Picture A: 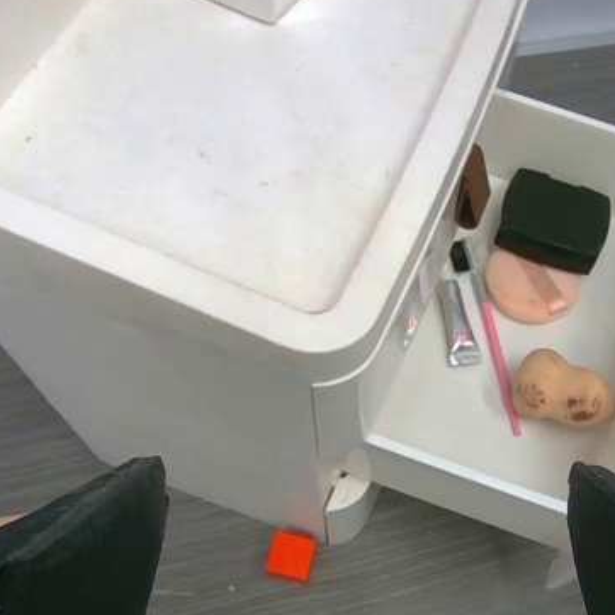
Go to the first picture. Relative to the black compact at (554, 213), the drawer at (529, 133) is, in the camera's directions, 1.5 cm to the left, 4.9 cm up and 0.2 cm forward.
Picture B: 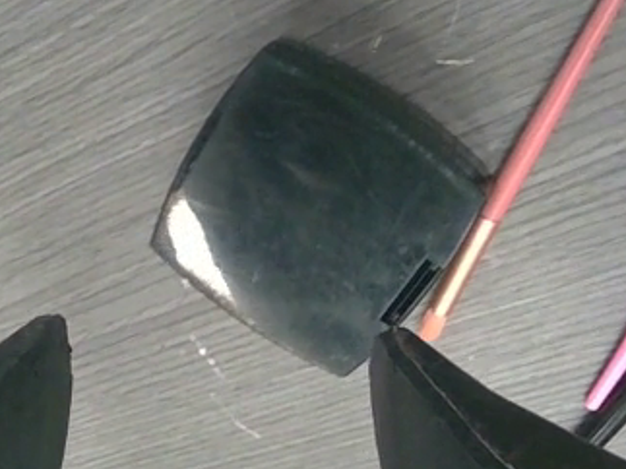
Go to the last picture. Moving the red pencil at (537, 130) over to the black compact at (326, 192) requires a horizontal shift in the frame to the left.
